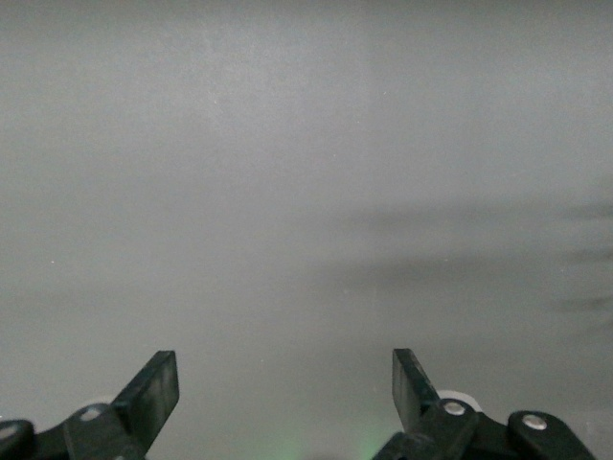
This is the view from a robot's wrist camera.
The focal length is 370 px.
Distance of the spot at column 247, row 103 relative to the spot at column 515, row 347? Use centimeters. 55 centimeters.
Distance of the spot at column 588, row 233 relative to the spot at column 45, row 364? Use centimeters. 89 centimeters.
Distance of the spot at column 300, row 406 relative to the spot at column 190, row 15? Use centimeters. 62 centimeters.
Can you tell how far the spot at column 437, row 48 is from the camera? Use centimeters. 48 centimeters.
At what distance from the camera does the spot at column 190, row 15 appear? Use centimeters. 48 centimeters.
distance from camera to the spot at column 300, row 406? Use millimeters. 634 millimeters.
